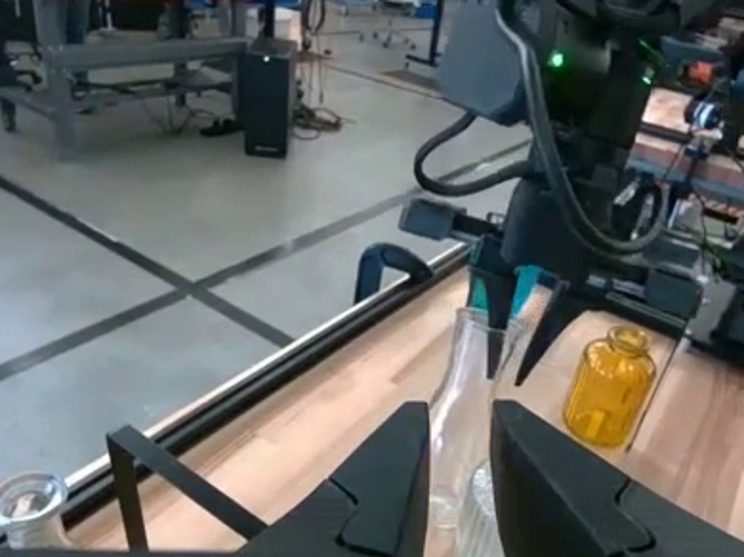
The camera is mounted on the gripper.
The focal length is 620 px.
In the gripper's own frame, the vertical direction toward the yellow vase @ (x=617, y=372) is down.
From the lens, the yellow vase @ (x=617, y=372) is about 0.500 m away.
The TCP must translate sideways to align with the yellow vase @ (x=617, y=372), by 0.156 m right.
